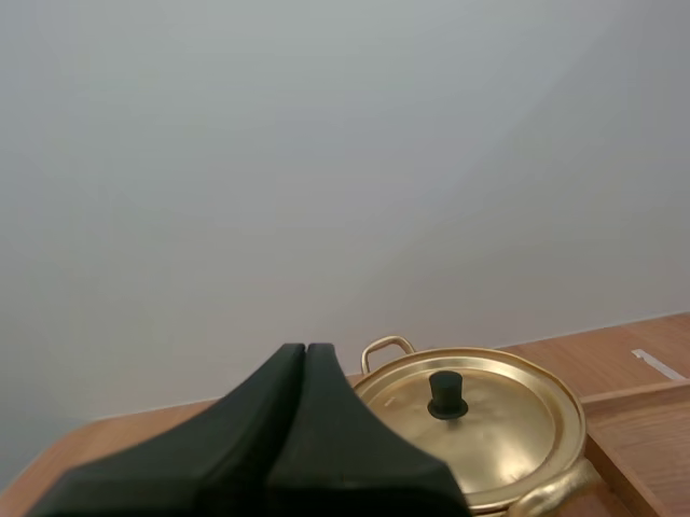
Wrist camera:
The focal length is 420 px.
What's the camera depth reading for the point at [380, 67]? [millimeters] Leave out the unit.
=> 414
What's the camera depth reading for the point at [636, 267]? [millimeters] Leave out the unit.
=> 487
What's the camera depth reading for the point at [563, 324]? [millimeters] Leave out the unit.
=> 502
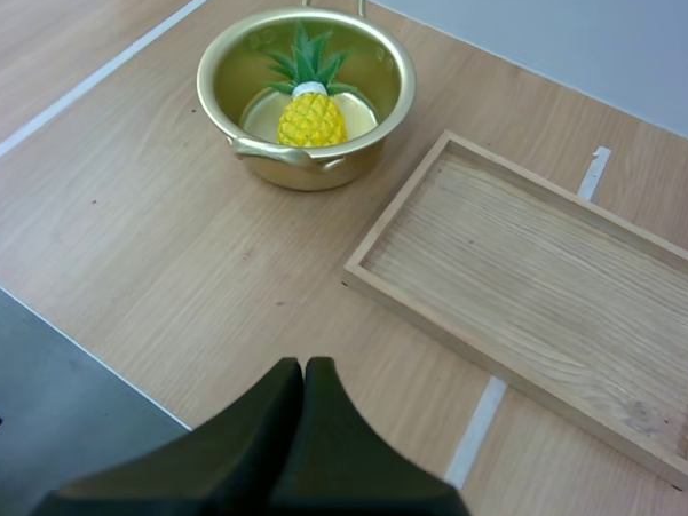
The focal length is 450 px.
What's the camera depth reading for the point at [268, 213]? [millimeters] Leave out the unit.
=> 362
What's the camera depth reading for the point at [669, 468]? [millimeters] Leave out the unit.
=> 263
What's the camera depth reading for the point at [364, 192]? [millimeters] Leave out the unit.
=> 374
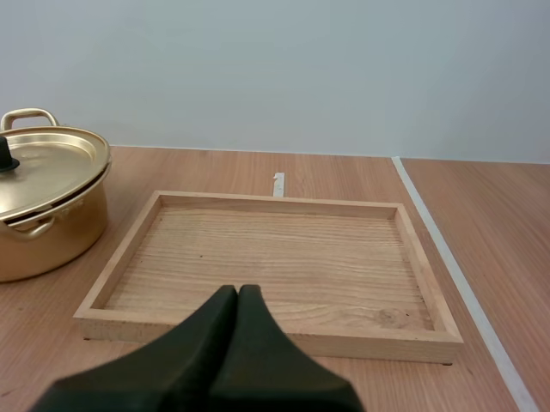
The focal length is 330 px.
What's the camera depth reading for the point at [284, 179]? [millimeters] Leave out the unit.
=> 421
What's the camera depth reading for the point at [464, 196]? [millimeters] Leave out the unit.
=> 399
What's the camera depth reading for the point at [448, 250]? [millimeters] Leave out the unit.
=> 322
